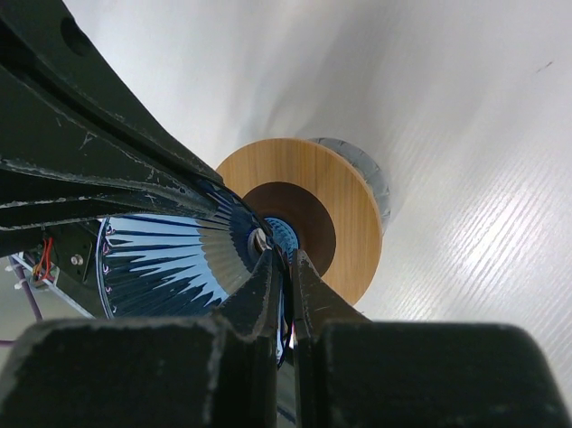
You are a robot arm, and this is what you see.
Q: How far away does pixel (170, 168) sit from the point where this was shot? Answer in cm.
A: 12.5cm
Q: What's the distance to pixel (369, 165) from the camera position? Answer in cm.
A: 26.9cm
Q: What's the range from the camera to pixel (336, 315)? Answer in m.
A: 0.079m
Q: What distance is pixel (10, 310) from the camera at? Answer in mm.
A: 533mm
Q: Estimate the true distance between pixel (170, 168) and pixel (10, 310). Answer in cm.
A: 58.0cm
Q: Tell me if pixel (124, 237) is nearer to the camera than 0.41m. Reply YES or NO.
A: YES
